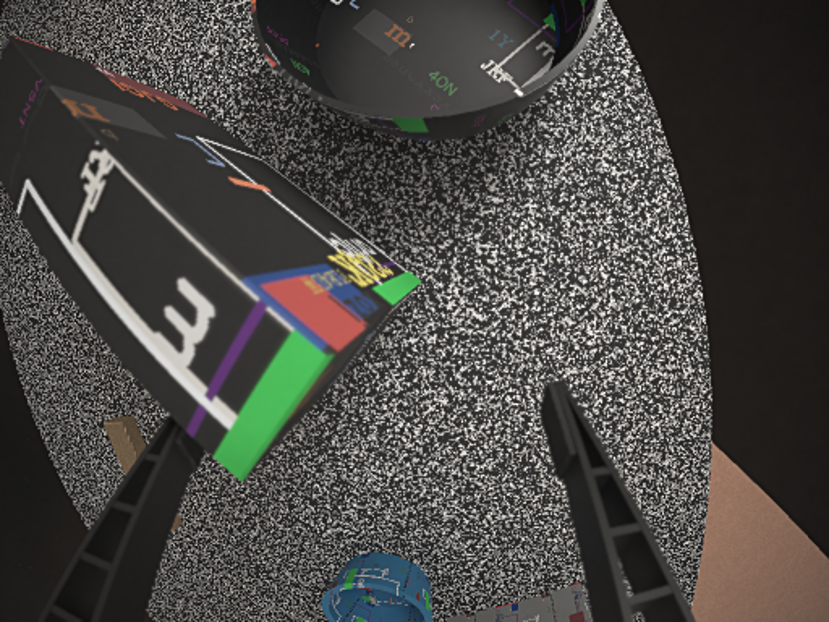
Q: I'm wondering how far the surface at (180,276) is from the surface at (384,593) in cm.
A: 23.7 centimeters
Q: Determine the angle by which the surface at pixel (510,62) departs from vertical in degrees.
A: 90°
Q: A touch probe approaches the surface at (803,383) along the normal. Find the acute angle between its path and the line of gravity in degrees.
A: 90°
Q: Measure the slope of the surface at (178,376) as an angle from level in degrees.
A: 0°
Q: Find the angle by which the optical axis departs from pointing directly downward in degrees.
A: 12°
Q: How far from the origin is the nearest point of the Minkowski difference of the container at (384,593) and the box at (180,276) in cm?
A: 12.6 centimeters
